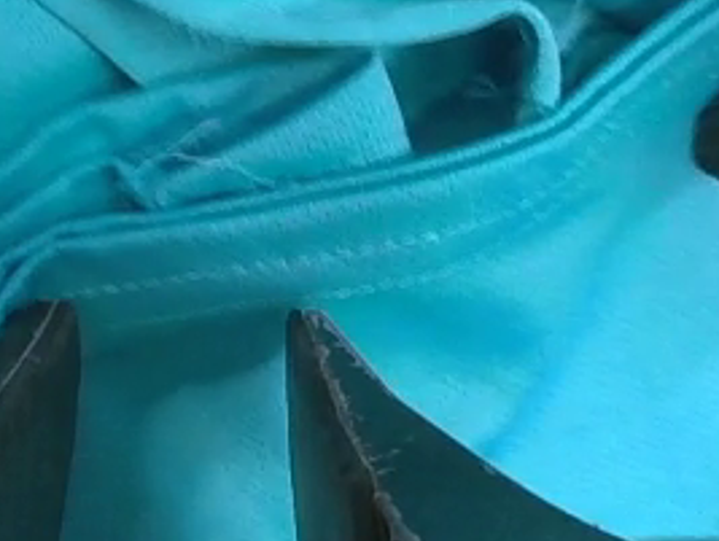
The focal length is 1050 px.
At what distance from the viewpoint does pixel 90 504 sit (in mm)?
155

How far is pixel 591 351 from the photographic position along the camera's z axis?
0.617ft

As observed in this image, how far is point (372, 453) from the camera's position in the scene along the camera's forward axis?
94 mm

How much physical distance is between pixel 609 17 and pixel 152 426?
9.7 centimetres

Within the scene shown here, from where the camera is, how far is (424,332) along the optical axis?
0.165 m

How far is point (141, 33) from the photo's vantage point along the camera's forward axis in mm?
136

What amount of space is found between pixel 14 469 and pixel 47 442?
0.017 m

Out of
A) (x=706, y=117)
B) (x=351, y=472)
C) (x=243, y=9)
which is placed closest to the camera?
(x=351, y=472)

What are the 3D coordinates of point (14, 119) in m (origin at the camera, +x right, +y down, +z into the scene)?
(-0.045, -0.020, 0.133)

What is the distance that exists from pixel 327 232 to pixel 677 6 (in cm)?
7.2

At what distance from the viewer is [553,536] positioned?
3.00 inches

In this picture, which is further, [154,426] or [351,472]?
[154,426]

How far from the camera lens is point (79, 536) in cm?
15.6

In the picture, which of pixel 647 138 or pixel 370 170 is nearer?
pixel 370 170

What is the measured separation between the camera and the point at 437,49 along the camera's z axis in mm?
155

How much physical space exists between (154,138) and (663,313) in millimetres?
101

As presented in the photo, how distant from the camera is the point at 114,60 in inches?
5.34

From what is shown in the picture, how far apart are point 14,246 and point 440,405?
0.237ft

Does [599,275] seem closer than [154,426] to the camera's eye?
No

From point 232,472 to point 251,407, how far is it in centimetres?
1.0

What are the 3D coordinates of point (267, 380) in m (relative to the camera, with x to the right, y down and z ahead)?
(-0.014, 0.016, 0.160)

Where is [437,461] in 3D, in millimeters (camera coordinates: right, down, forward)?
(6, 16, 93)

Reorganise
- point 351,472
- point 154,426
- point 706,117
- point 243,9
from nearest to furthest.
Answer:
1. point 351,472
2. point 243,9
3. point 154,426
4. point 706,117
